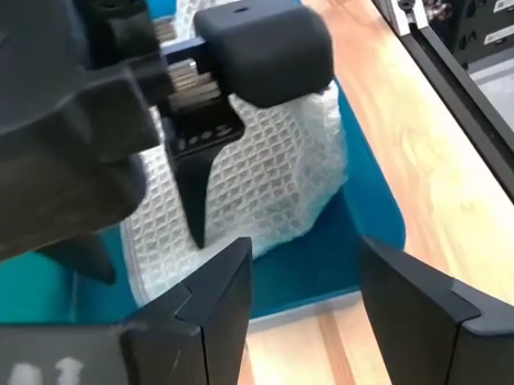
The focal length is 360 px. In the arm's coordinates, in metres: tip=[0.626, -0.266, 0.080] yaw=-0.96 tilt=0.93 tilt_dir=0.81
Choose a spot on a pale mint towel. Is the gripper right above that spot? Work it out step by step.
Pale mint towel: at (283, 168)
Going straight down, the gripper lands at: (330, 306)
Gap right in the image: about -0.016 m
Gap up in the image: about 0.069 m
Image right, in the arm's axes = (cos(yaw), sin(yaw)) = (cos(-0.96), sin(-0.96)) = (0.574, -0.819)
Image up, in the arm's axes = (-sin(yaw), cos(yaw)) = (0.819, 0.574)
Move = gap right * image right + gap up * image up = -0.016 * (0.574, -0.819) + 0.069 * (0.819, 0.574) = (0.047, 0.053) m
New position = tip + move = (0.626, -0.266) + (0.047, 0.053) = (0.673, -0.213) m
Length of the move = sqrt(0.047^2 + 0.053^2) = 0.071 m
Lined up (within 0.02 m)? 0.071 >= 0.02, so no
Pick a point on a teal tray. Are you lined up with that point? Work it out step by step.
Teal tray: at (374, 212)
Going straight down, the gripper lands at: (330, 306)
Gap right in the image: about 0.026 m
Gap up in the image: about 0.038 m
Image right, in the arm's axes = (cos(yaw), sin(yaw)) = (cos(-0.96), sin(-0.96)) = (0.574, -0.819)
Image up, in the arm's axes = (-sin(yaw), cos(yaw)) = (0.819, 0.574)
Move = gap right * image right + gap up * image up = 0.026 * (0.574, -0.819) + 0.038 * (0.819, 0.574) = (0.046, 0.001) m
New position = tip + move = (0.626, -0.266) + (0.046, 0.001) = (0.672, -0.265) m
Length of the move = sqrt(0.046^2 + 0.001^2) = 0.046 m
Lined up (within 0.02 m)? 0.046 >= 0.02, so no
